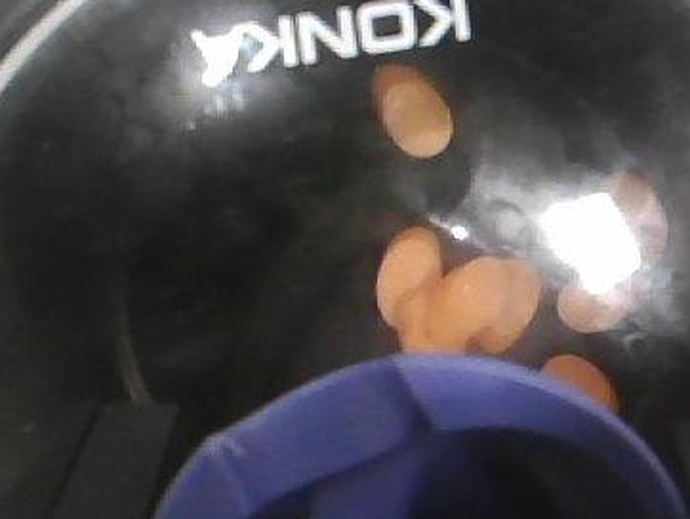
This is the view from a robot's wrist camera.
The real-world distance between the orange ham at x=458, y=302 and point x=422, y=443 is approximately 6.1 in.
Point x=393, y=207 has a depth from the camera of 9.6 in.
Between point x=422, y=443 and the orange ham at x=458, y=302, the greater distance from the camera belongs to the orange ham at x=458, y=302.
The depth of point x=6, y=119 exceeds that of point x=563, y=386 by 5.5 in.
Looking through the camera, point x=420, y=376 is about 3.4 in away.
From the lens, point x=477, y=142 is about 9.4 in away.
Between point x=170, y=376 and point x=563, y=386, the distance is 6.7 in.
